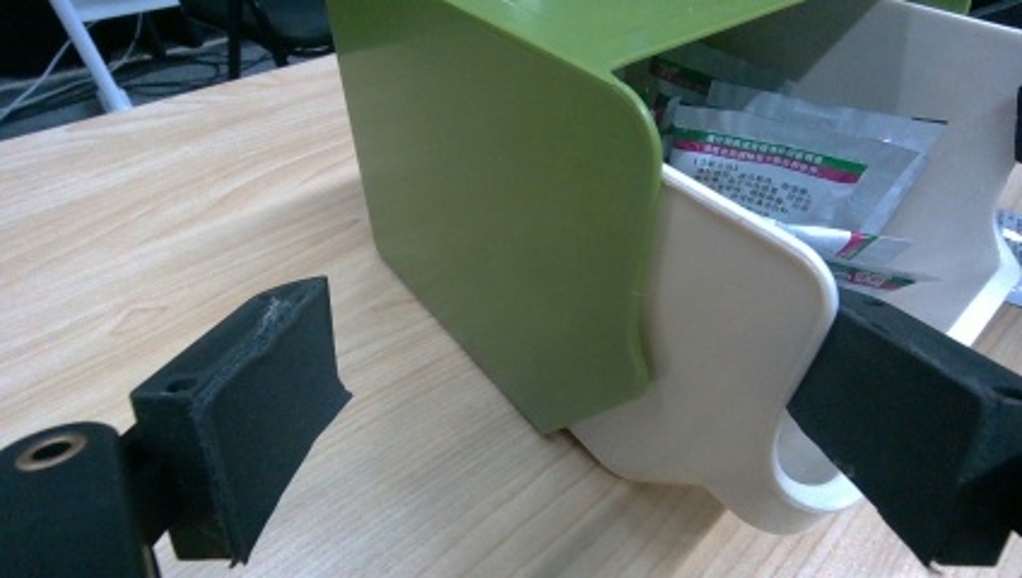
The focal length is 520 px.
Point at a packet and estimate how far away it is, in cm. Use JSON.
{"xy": [806, 174], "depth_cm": 15.4}
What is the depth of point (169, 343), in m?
0.206
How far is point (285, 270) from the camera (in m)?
0.236
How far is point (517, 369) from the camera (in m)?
0.173
